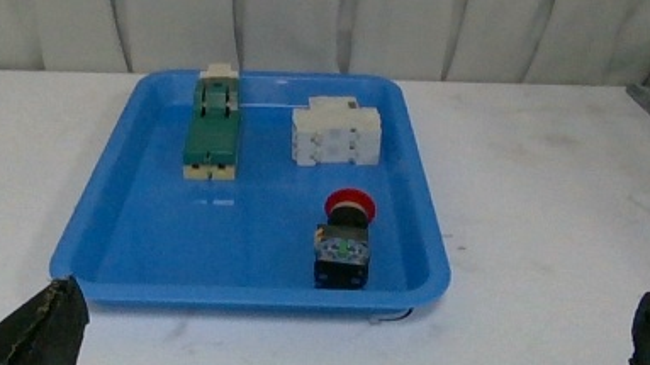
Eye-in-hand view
the tray at [168, 235] separation from fingertips	0.430m
tool tip to the button at [343, 235] along axis	0.297m
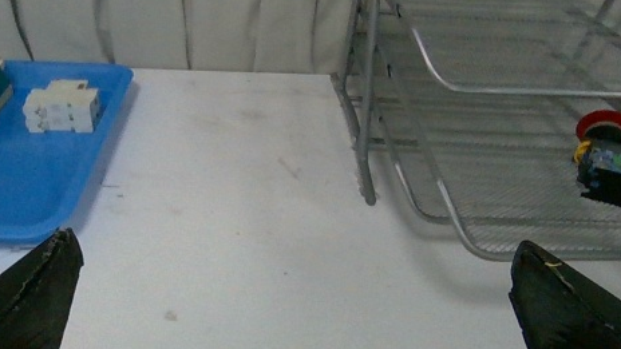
the button at [610, 158] separation from fingertips	0.373m
